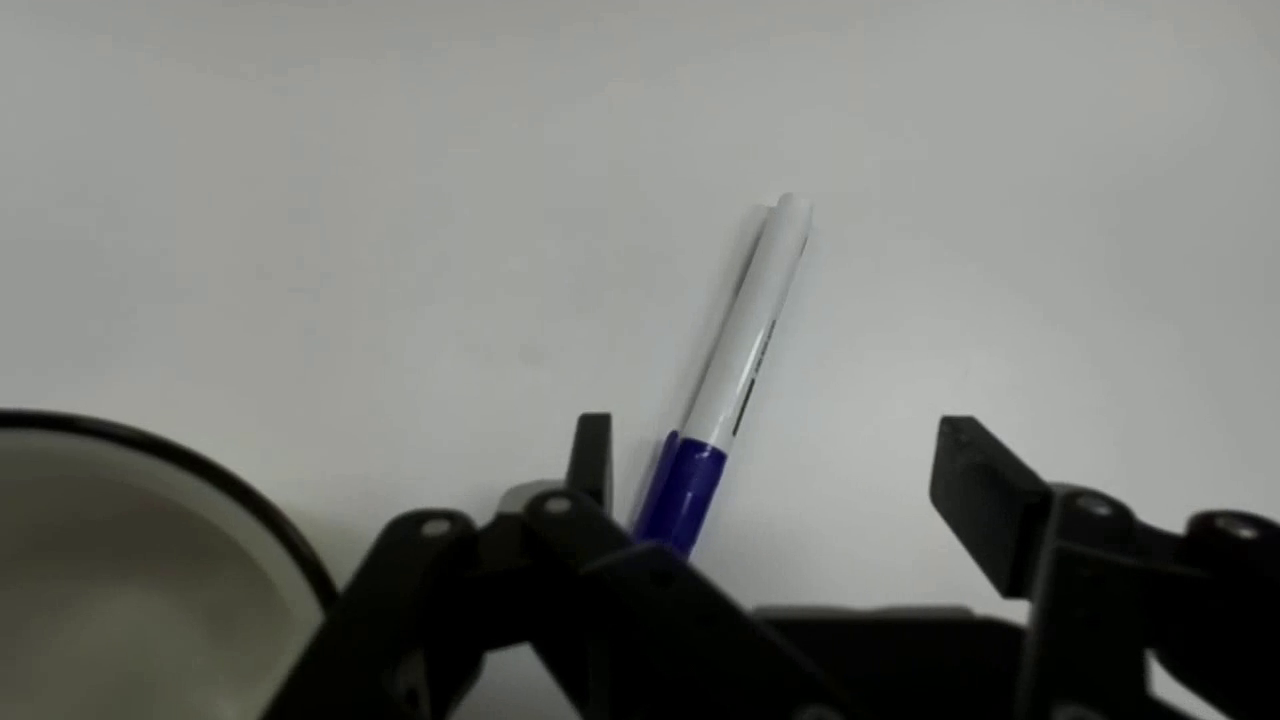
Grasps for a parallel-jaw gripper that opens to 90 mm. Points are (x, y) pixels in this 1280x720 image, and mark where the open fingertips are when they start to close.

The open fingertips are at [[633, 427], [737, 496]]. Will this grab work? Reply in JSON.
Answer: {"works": true}

